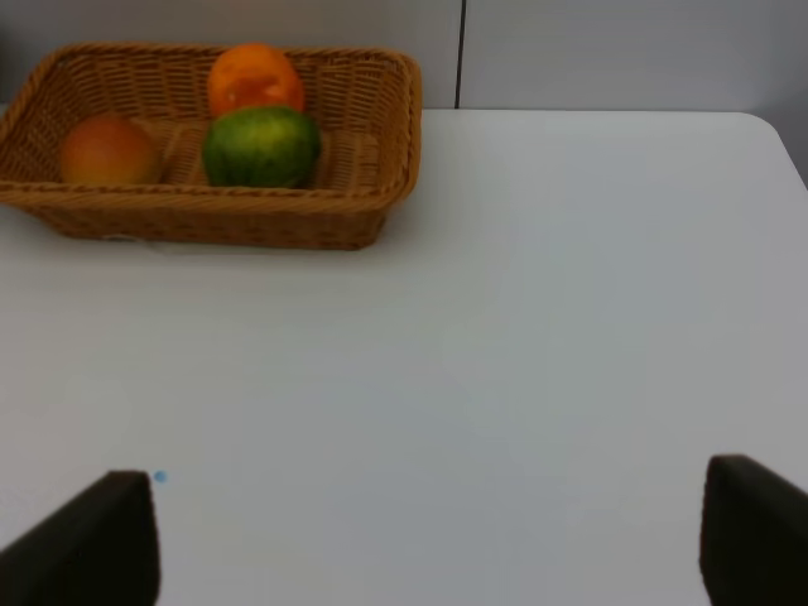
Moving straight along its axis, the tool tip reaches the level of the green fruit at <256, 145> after 42.4 centimetres.
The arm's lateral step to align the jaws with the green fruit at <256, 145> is 10.3 centimetres left.
